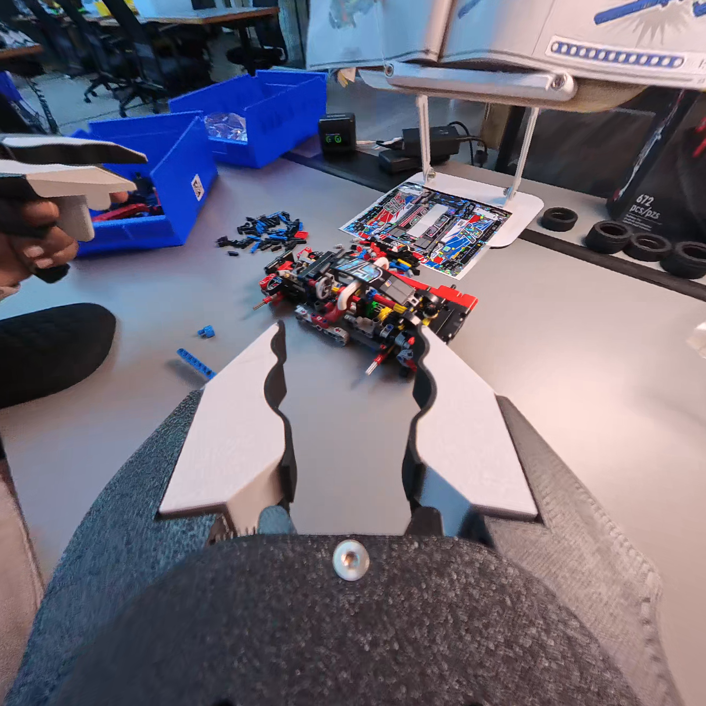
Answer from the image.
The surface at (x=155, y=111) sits 333 centimetres from the camera.
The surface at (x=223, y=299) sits 37 centimetres from the camera.
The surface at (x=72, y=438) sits 27 centimetres from the camera.
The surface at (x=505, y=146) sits 180 centimetres from the camera.
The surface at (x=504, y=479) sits 7 centimetres from the camera.
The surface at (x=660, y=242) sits 37 centimetres from the camera.
